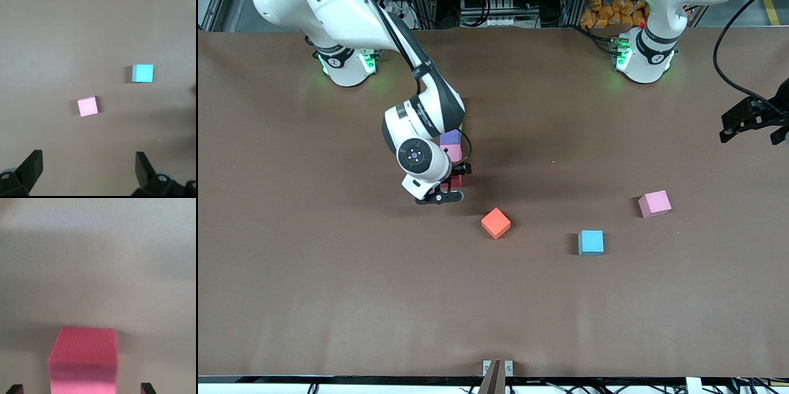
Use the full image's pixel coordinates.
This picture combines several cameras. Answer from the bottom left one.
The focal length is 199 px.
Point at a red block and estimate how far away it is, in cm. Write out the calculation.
Position in the image: (83, 354)
Edges: (50, 381), (116, 381)
Apparent span = 116 − 50 = 66 px
True span ≈ 5.3 cm
Distance = focal length × true span ÷ apparent span = 199 × 5.3 ÷ 66 = 16.0 cm
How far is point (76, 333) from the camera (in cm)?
20.2
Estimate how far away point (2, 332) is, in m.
0.23
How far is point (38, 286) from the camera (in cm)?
20.4
